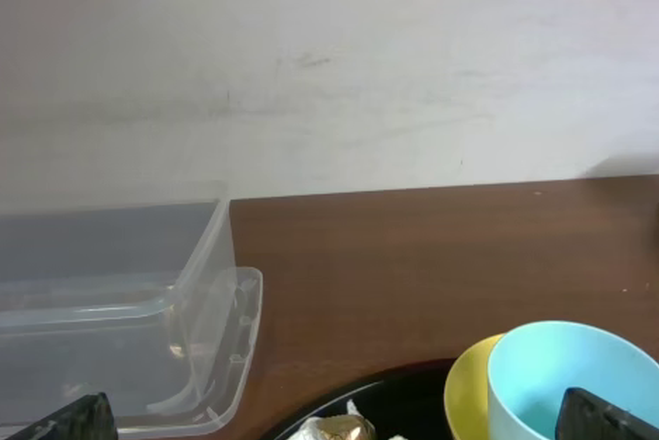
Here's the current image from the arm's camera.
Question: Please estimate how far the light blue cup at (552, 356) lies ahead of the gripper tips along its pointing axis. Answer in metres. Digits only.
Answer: 0.116

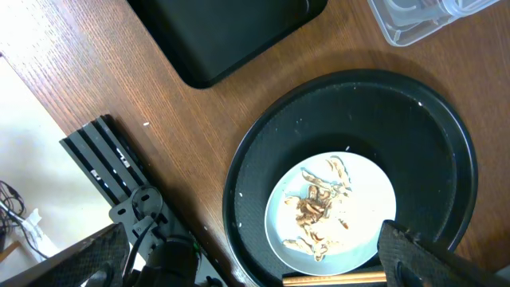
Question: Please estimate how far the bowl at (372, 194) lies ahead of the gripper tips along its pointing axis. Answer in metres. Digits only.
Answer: 0.233

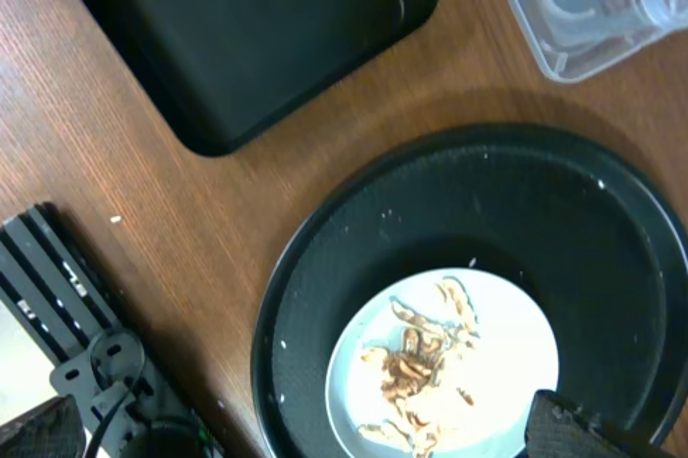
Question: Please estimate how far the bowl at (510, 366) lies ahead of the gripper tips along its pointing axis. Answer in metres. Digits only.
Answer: 0.229

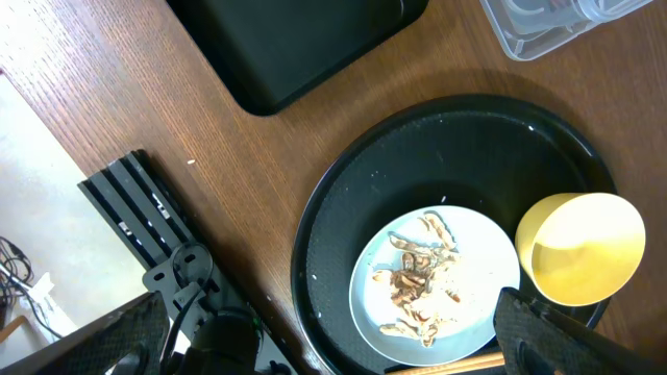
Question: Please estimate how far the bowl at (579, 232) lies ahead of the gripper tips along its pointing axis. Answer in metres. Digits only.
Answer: 0.240

